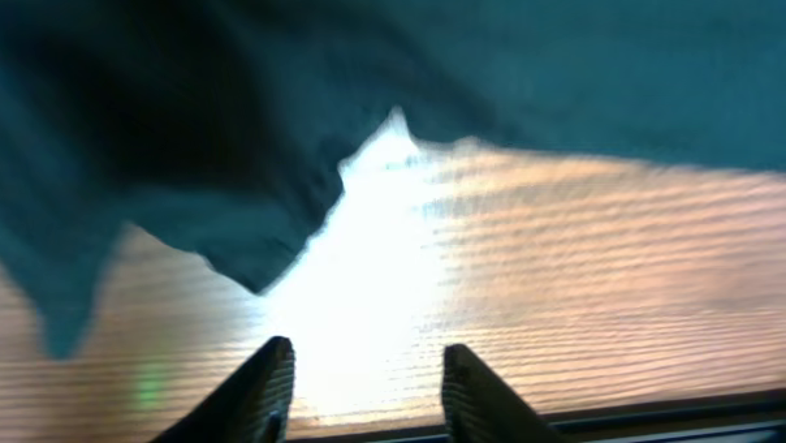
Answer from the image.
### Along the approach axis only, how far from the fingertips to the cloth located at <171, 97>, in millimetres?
56

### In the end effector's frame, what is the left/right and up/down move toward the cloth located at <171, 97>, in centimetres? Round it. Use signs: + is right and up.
[-6, 5]

